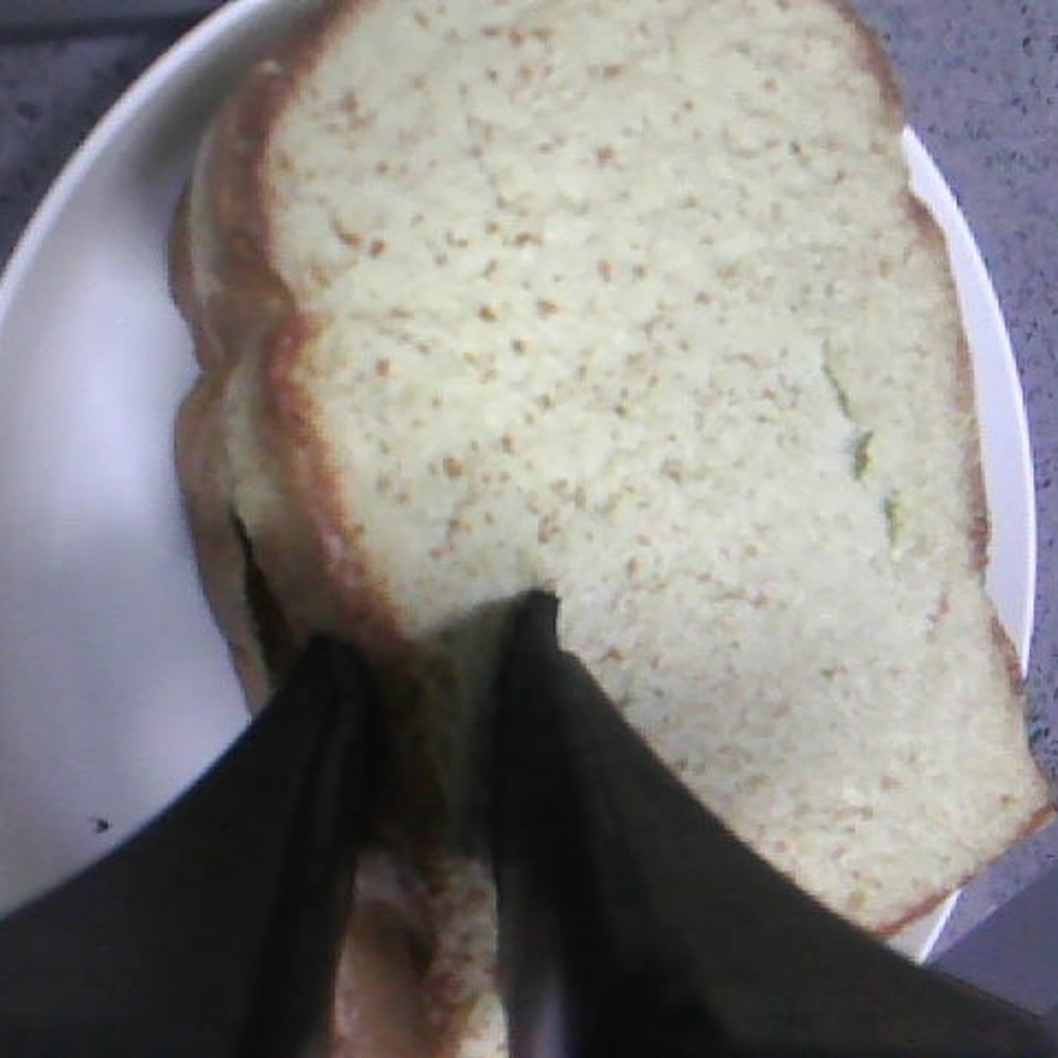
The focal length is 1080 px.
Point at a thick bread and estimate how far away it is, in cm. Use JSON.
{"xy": [569, 298], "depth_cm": 12.6}
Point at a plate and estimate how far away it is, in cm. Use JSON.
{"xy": [80, 677], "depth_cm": 13.4}
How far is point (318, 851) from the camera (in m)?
0.090
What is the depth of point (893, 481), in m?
0.152
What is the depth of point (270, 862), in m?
0.074
